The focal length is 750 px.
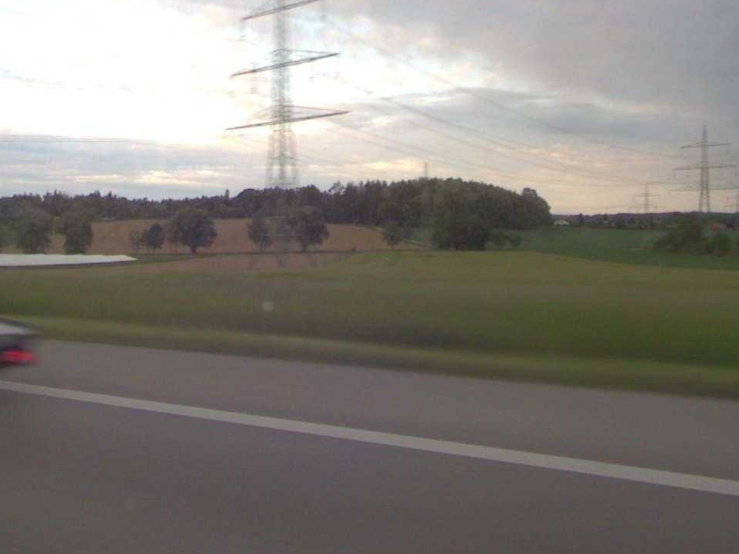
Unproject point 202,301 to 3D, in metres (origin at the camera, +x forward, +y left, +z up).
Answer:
(13.07, 2.95, -0.43)

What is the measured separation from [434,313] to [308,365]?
3103 mm

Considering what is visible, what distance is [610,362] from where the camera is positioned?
9.82 metres

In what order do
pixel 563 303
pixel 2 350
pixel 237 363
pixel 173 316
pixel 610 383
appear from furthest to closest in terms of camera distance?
pixel 173 316, pixel 563 303, pixel 237 363, pixel 610 383, pixel 2 350

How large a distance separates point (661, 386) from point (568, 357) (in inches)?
90.3

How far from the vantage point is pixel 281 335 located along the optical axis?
39.4 feet

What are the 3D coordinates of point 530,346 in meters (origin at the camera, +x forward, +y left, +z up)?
(10.57, -2.08, -0.86)

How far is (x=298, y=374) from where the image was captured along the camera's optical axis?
863 cm

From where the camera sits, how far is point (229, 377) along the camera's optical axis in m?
8.25

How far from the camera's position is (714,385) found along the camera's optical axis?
26.9ft

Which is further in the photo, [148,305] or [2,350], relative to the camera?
[148,305]

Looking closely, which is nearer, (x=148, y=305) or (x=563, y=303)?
(x=563, y=303)

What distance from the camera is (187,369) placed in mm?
8720

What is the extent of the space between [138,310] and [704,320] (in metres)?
8.83

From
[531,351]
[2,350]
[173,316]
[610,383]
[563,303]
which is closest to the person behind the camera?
[2,350]

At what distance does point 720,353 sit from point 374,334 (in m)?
4.34

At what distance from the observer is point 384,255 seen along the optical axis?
62.3ft

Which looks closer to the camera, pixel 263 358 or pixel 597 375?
pixel 597 375

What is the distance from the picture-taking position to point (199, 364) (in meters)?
9.10

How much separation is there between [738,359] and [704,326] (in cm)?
180

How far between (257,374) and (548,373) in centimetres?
318

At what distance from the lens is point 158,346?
10.5 m

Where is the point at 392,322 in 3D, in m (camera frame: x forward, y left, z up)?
(11.50, -0.31, -0.64)
